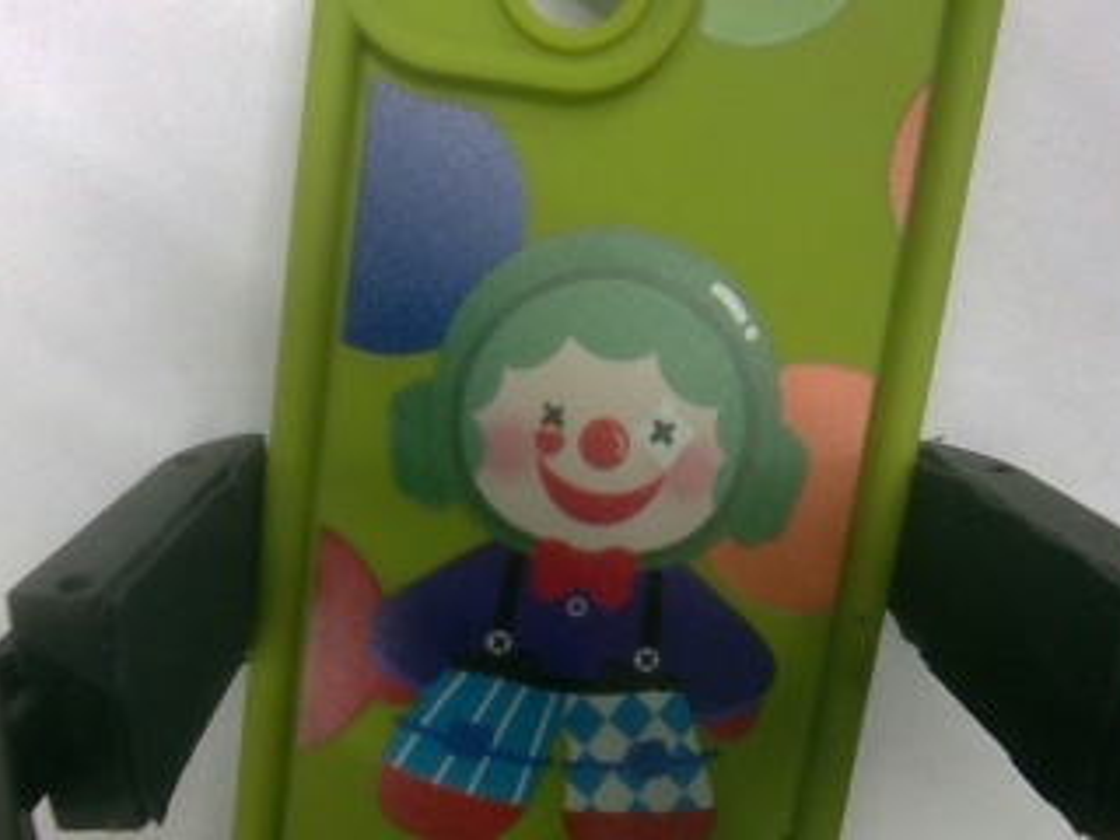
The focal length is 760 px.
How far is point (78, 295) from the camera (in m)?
0.10
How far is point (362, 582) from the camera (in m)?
0.08
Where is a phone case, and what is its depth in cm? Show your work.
Pixel: (635, 187)
Opposite edges: (277, 386), (914, 448)
Size in the image = sqrt((914 - 277)**2 + (448 - 386)**2) = 640 px
Actual size ~ 6.8 cm
Distance = focal length * actual size / size in the image = 760 * 6.8 / 640 = 8.1 cm
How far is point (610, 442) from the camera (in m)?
0.08
